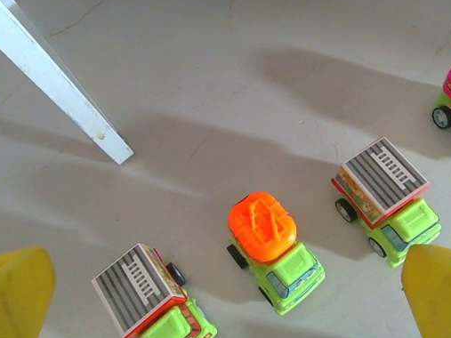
If the orange-topped truck at (274, 250) is pushed straight away from the grey-topped truck at (154, 308), which way does the orange-topped truck at (274, 250) slide in the image, left or right? right
Looking through the back of a transparency of this image, is the orange-topped truck at (274, 250) on the left or right of the grey-topped truck at (154, 308)? left
